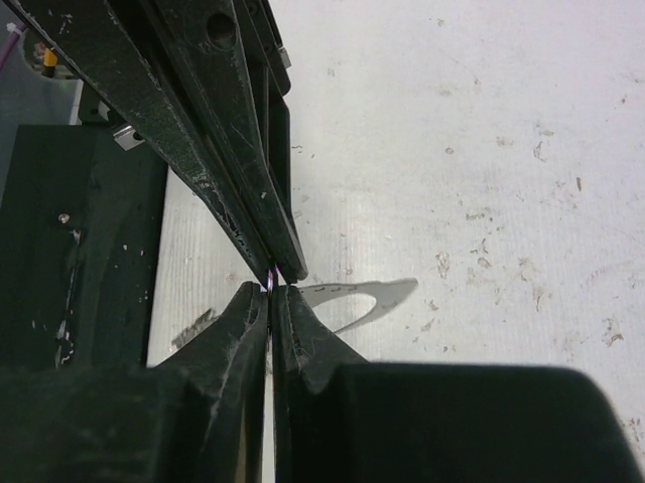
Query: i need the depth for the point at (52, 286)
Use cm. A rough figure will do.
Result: 32 cm
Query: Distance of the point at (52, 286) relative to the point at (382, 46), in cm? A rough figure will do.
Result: 36 cm
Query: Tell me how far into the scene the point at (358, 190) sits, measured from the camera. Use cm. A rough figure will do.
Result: 37 cm
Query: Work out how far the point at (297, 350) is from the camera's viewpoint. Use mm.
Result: 88 mm
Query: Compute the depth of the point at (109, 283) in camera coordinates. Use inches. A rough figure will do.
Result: 13 in
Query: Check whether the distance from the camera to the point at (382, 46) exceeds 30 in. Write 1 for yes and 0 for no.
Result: 0
